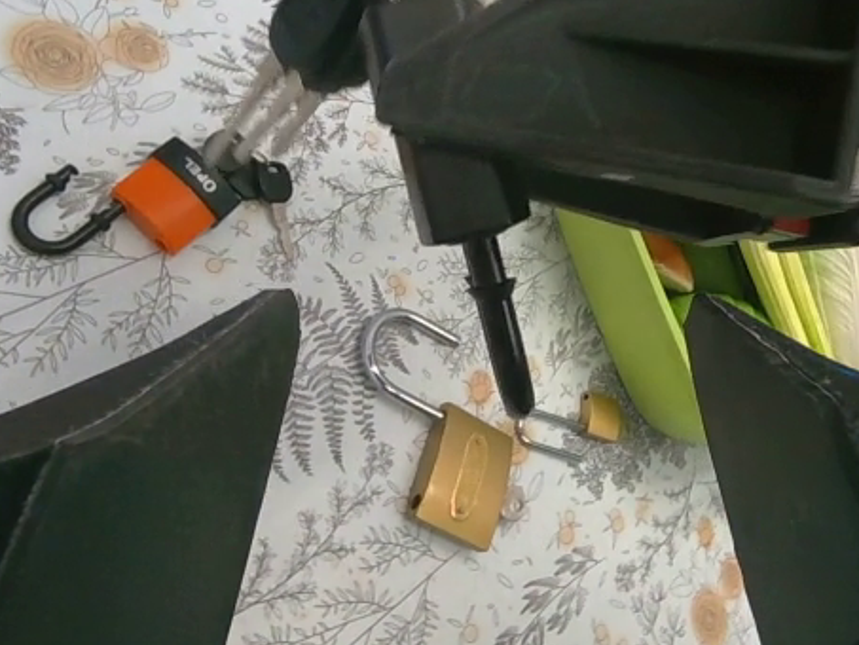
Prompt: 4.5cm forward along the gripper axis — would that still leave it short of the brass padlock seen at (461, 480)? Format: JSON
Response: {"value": true}

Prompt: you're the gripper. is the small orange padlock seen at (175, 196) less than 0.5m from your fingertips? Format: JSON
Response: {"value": true}

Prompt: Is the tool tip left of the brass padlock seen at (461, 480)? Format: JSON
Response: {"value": false}

